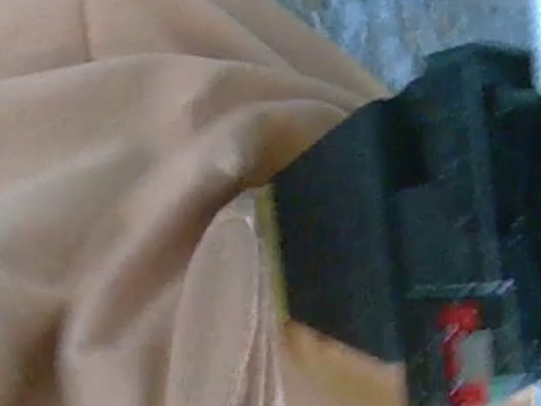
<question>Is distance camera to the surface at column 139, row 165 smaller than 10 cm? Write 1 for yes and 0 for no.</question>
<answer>0</answer>
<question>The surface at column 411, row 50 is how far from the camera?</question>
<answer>about 28.7 cm</answer>
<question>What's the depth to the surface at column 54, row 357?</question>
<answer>about 19.5 cm</answer>
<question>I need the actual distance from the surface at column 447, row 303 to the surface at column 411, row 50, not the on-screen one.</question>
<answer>about 15.5 cm</answer>
